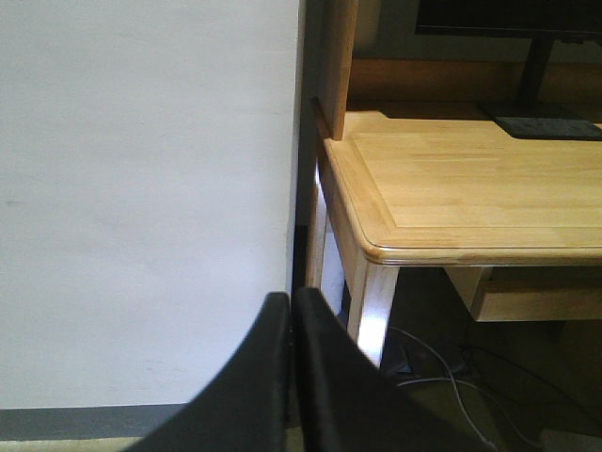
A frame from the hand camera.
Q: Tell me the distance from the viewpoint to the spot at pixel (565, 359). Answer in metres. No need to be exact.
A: The distance between the lens and the spot at pixel (565, 359) is 1.35 metres.
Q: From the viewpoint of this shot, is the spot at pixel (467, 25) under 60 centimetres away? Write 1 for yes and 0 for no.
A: 0
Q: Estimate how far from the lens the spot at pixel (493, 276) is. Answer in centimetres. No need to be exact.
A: Measured from the camera, the spot at pixel (493, 276) is 55 centimetres away.
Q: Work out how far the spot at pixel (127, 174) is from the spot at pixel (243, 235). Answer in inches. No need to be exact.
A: The spot at pixel (127, 174) and the spot at pixel (243, 235) sit about 9 inches from each other.
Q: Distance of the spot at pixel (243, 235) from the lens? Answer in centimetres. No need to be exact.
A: Measured from the camera, the spot at pixel (243, 235) is 82 centimetres away.
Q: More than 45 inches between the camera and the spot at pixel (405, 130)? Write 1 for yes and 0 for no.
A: 0
